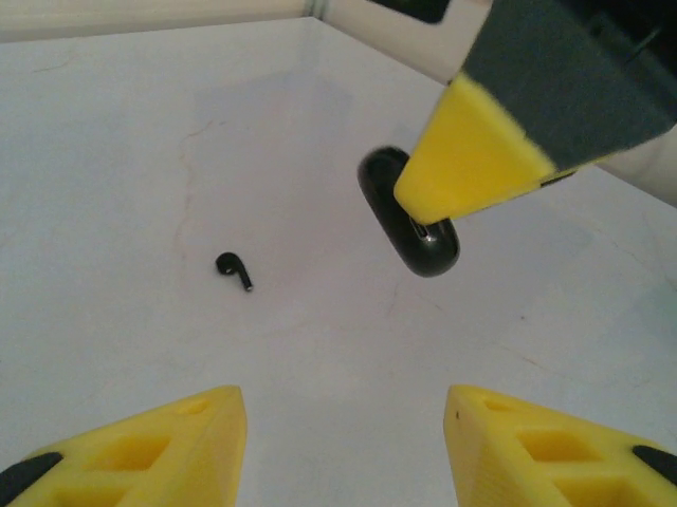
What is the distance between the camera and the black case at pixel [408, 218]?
Roughly 12.7 centimetres.
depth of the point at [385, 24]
Roughly 74.7 centimetres.
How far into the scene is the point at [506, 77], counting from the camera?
Roughly 10.1 centimetres.
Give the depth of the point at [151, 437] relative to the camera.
Roughly 6.9 centimetres.
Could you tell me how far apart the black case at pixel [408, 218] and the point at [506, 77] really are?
Roughly 4.6 centimetres.
